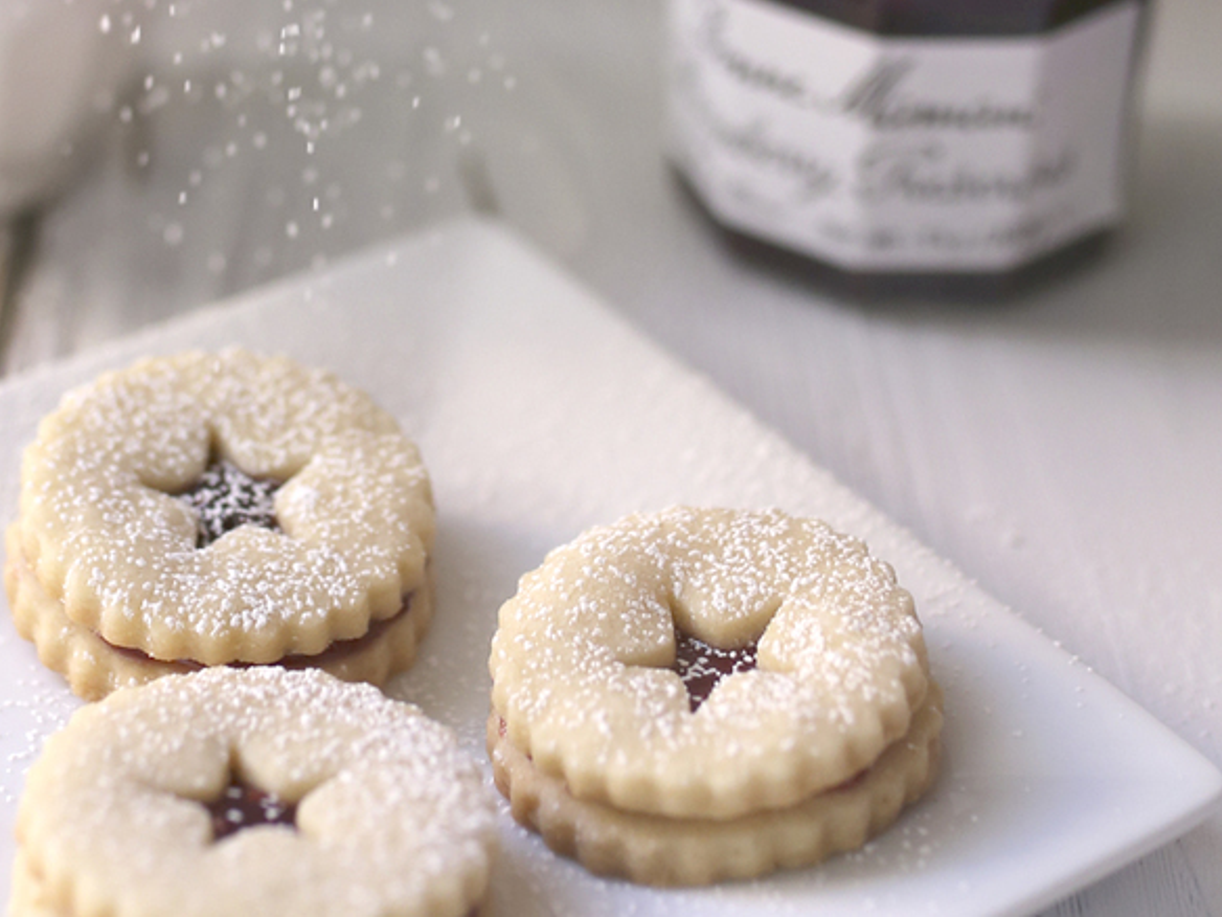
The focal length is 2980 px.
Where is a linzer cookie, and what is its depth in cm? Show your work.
Location: (710, 698)
Edges: (492, 706), (932, 685)
Size in pixels = √((932 - 492)² + (706 - 685)²) = 441 px
Real size ≈ 5.5 cm
Depth = focal length × real size / size in pixels = 2980 × 5.5 / 441 = 37.2 cm
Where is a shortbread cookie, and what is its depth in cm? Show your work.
Location: (720, 838)
Edges: (519, 821), (934, 779)
Size in pixels = √((934 - 519)² + (821 - 779)²) = 417 px
Real size ≈ 5.1 cm
Depth = focal length × real size / size in pixels = 2980 × 5.1 / 417 = 36.4 cm
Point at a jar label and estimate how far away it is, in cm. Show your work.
Location: (894, 126)
Edges: (672, 93), (1120, 164)
Size in pixels = √((1120 - 672)² + (164 - 93)²) = 454 px
Real size ≈ 7.4 cm
Depth = focal length × real size / size in pixels = 2980 × 7.4 / 454 = 48.6 cm
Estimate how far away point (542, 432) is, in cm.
45.7
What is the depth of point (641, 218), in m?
0.546
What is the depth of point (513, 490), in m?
0.444
